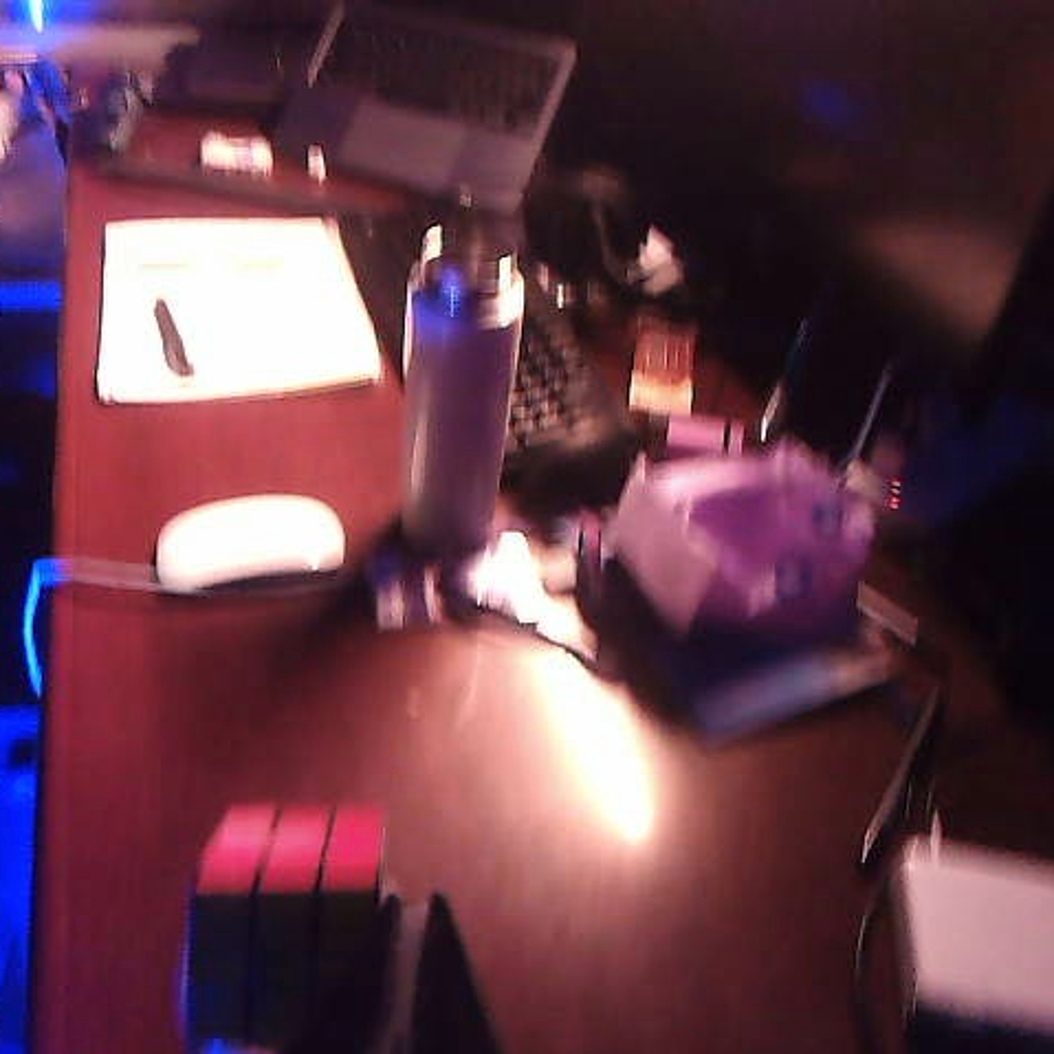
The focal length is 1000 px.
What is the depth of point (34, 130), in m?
1.38
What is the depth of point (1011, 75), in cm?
57.9
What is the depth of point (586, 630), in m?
0.62
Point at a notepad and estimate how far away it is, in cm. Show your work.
Pixel: (232, 306)
Edges: (100, 311), (366, 311)
Size in the image = 366 - 100 = 266 px
Physical size ≈ 22.3 cm
Depth = focal length × physical size / size in the image = 1000 × 22.3 / 266 = 83.8 cm
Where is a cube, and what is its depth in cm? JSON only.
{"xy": [287, 923], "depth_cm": 30.9}
